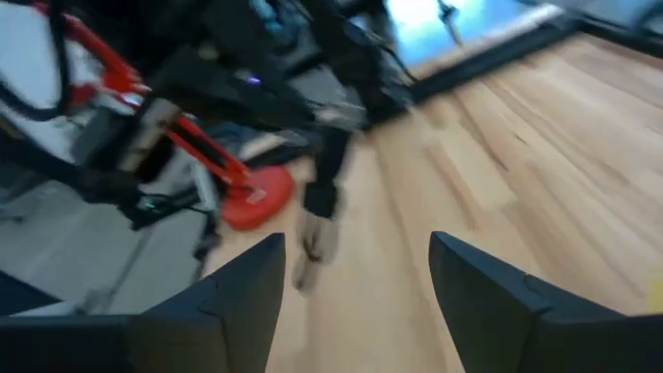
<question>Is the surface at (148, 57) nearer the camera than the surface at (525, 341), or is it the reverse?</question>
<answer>surface at (525, 341)</answer>
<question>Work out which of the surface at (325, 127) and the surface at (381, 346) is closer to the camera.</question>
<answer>surface at (325, 127)</answer>
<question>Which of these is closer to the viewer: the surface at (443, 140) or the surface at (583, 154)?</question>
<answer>surface at (583, 154)</answer>
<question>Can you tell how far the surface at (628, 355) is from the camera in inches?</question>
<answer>1.8</answer>
